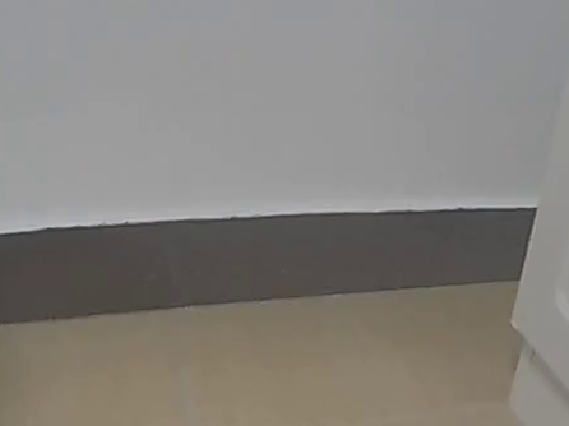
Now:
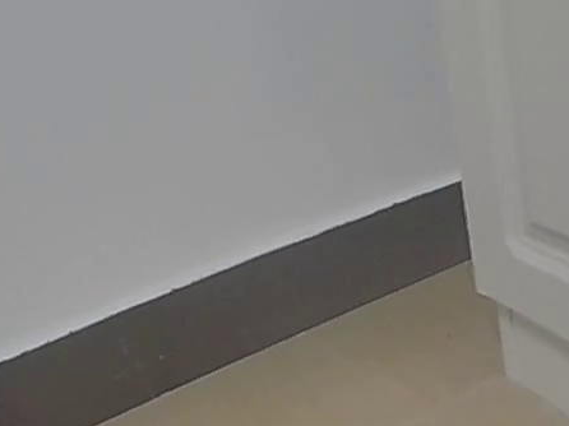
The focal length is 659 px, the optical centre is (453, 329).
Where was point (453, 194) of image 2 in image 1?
[523, 218]
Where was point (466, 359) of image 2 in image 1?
[478, 376]
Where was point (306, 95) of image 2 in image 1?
[418, 81]
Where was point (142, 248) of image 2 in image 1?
[219, 169]
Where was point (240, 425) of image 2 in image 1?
[253, 362]
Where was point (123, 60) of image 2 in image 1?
out of view
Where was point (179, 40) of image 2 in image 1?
out of view
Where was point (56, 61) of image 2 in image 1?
out of view
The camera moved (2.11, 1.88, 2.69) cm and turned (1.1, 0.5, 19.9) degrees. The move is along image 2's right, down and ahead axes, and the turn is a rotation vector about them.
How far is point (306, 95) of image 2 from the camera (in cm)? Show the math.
Match in image 1: (418, 81)
Lens distortion: too large to triangulate
Depth by eye ≈ 58.5 cm
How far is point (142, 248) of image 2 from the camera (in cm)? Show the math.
Match in image 1: (219, 169)
Lens distortion: too large to triangulate
Depth by eye ≈ 54.9 cm
